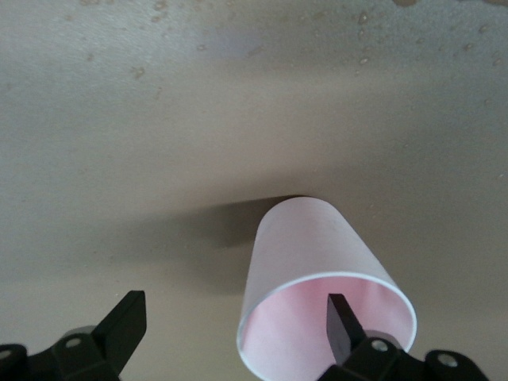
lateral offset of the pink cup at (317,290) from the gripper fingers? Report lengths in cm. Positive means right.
4.9
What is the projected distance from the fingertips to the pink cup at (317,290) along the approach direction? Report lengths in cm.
3.0
